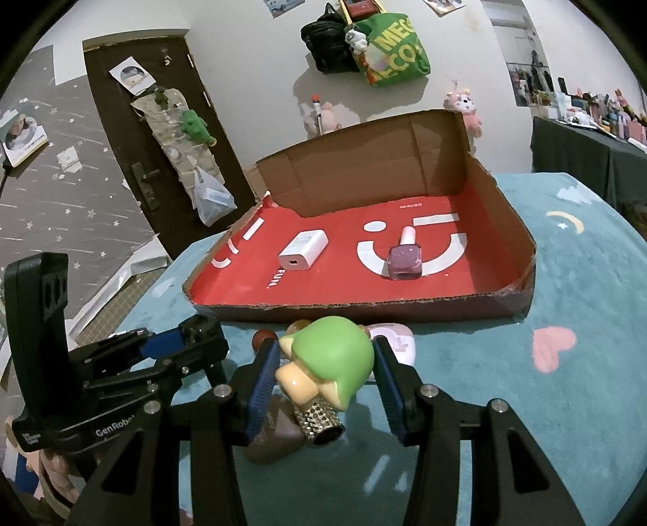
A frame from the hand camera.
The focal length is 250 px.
Kindly provide the distance between the point at <198, 243> and the small figurine at <334, 362>.
66.5 centimeters
Identify the one closer to the camera: the point at <289, 119> or the small figurine at <334, 362>.
the small figurine at <334, 362>
From the camera, how far is the point at <484, 259>?
20.9 centimeters
How far away does the point at <198, 243> sit from the point where this was shot?
63.6 centimeters
Quick one: depth of the point at <136, 134>?
77.6 centimeters
Estimate, in the real 3D scene, the distance from the point at <272, 491> to the point at <136, 134>.
138.3 centimeters
Find how much deeper the point at <204, 217> is than the point at <272, 491> in this image.
105.2 centimeters
